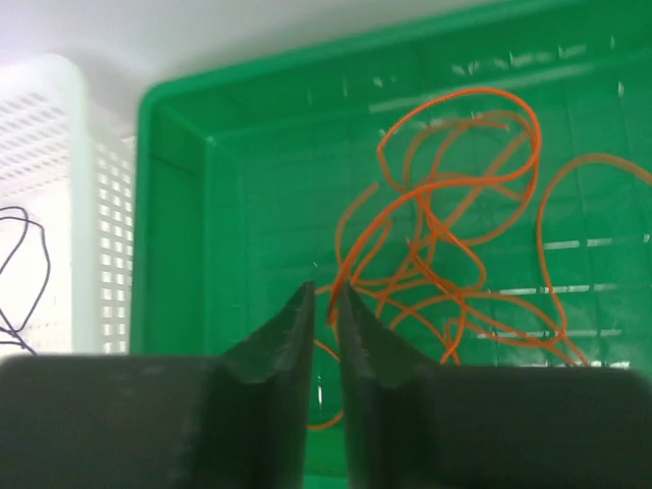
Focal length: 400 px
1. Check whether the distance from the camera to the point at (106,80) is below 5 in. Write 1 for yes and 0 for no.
0
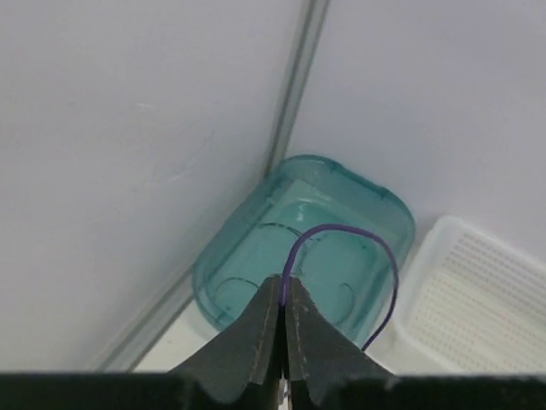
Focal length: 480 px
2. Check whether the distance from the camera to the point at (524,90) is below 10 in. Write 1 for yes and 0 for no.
0
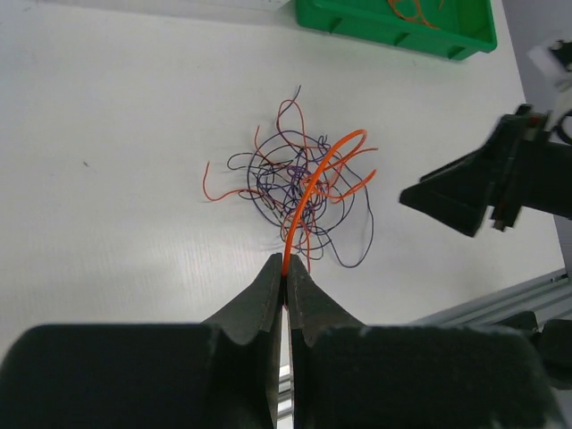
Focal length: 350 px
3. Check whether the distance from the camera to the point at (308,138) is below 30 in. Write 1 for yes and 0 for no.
1
